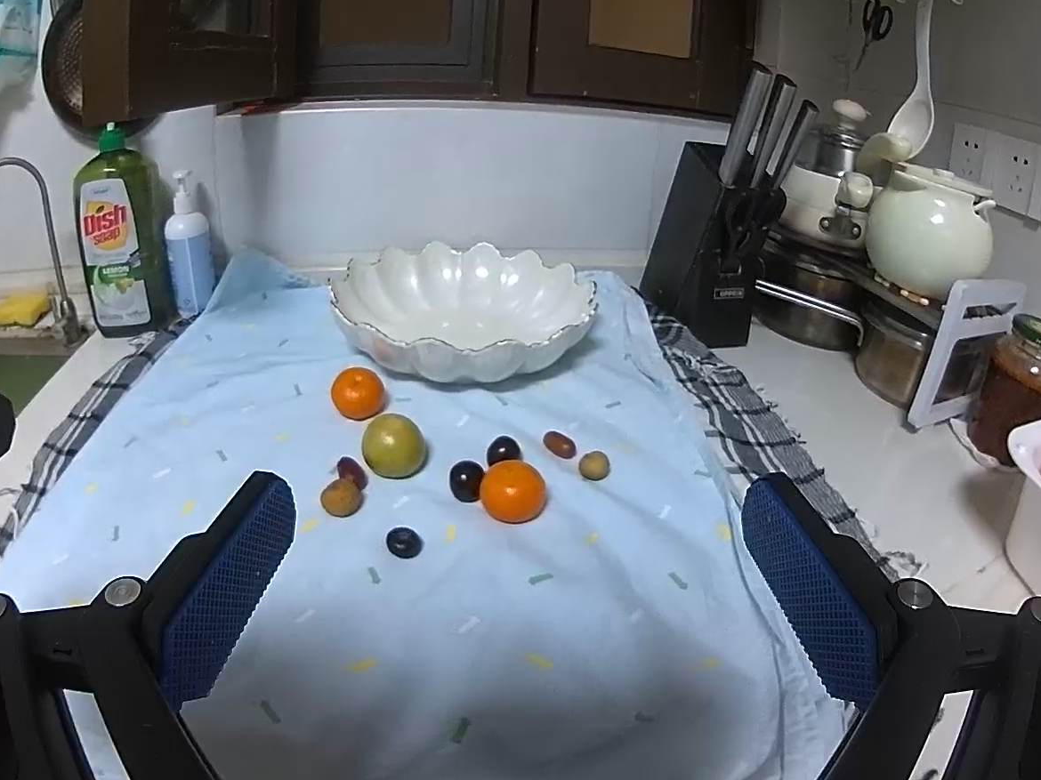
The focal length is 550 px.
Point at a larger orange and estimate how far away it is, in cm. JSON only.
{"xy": [512, 487], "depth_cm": 35.1}
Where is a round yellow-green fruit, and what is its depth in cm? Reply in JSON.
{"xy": [394, 447], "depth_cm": 38.0}
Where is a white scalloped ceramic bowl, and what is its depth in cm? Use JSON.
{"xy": [439, 315], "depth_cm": 64.9}
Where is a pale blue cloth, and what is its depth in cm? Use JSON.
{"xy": [592, 677], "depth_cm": 24.1}
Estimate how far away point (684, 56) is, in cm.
74.7
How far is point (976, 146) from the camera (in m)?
0.503
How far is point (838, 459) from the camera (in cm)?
43.1
